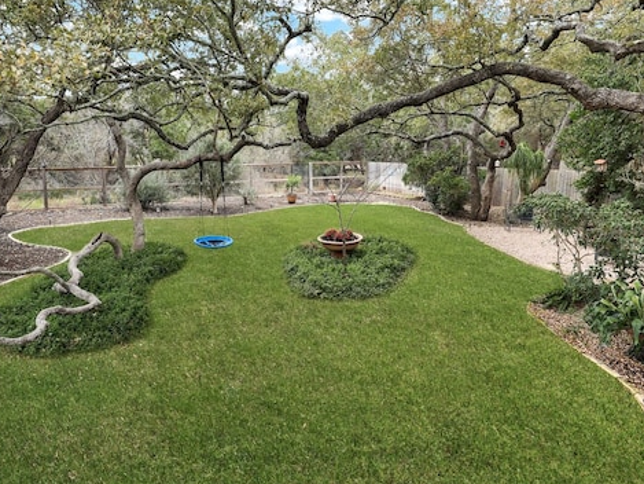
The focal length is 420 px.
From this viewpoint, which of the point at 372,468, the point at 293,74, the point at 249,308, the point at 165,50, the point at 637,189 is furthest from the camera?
the point at 293,74

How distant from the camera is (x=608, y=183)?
8.67 metres

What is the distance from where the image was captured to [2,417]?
287cm

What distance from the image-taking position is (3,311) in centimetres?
429

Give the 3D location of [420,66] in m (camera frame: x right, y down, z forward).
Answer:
(2.03, -3.65, 8.59)

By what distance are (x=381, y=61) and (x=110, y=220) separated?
701 cm

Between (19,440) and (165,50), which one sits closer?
(19,440)

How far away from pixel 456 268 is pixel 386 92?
476cm

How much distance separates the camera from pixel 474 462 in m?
2.63

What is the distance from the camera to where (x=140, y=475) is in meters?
2.43

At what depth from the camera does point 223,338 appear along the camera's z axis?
4141 millimetres

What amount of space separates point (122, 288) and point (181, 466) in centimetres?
297

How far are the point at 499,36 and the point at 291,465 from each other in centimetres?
545

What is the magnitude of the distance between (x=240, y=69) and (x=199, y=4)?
3.86 feet

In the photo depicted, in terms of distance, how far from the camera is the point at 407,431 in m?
2.87

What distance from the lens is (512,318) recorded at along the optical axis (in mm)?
4661

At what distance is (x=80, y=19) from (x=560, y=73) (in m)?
4.43

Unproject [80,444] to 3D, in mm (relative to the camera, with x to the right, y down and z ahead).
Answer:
(-1562, 1299, 2657)

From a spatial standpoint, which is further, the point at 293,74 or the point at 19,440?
the point at 293,74

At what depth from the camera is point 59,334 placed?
3.89 meters

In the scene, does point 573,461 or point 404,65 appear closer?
point 573,461

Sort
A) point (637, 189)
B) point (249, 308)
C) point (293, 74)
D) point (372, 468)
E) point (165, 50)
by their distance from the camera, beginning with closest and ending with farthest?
point (372, 468) → point (165, 50) → point (249, 308) → point (637, 189) → point (293, 74)

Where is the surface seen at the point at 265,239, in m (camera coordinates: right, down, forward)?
(-1.06, -0.05, 7.67)
